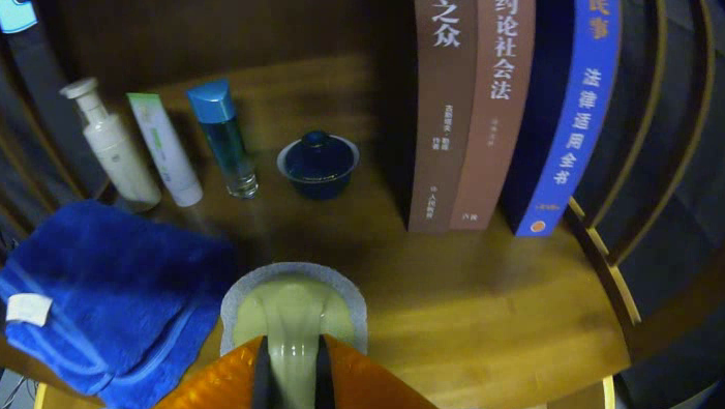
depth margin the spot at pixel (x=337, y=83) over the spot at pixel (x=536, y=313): 12.1 centimetres
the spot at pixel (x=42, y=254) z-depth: 17.9 centimetres
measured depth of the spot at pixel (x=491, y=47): 17.2 centimetres
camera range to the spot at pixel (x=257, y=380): 9.6 centimetres
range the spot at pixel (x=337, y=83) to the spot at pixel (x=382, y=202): 15.6 centimetres
